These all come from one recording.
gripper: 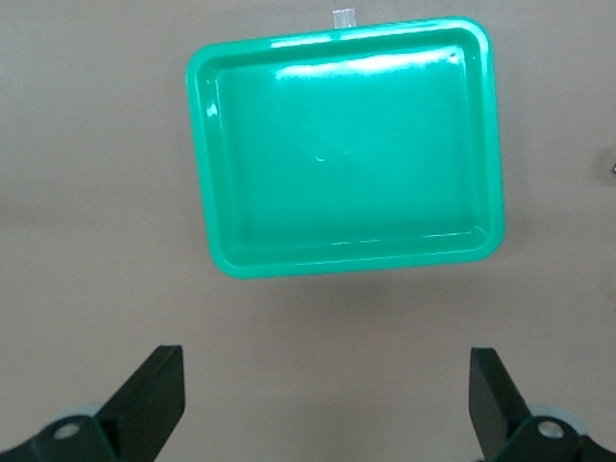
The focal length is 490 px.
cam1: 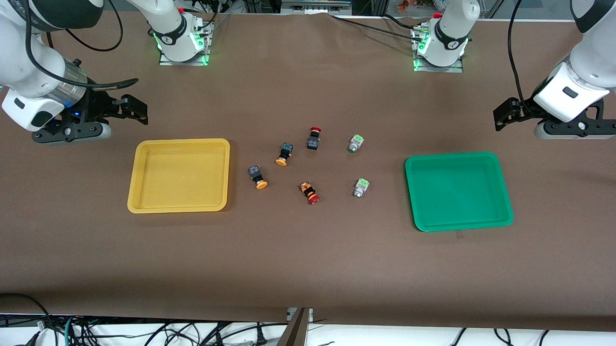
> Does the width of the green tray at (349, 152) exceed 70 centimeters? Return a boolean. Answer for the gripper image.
False
